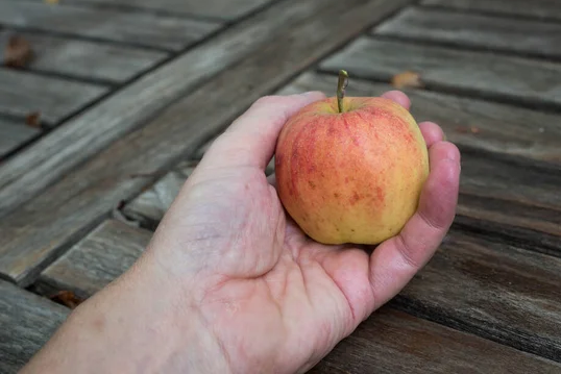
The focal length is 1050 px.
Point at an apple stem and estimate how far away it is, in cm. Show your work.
Pixel: (341, 89)
Edges: (339, 113), (343, 70)
Apparent size = √((343 - 339)² + (113 - 70)²) = 43 px
True size ≈ 2.0 cm
Depth = focal length · true size / apparent size = 1050 · 2.0 / 43 = 48.8 cm
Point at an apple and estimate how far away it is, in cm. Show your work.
Pixel: (350, 169)
Edges: (319, 242), (382, 98)
Apparent size = √((382 - 319)² + (242 - 98)²) = 157 px
True size ≈ 7.3 cm
Depth = focal length · true size / apparent size = 1050 · 7.3 / 157 = 48.8 cm
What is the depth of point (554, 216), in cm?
53.6
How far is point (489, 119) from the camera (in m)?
0.626
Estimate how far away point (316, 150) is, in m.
0.484
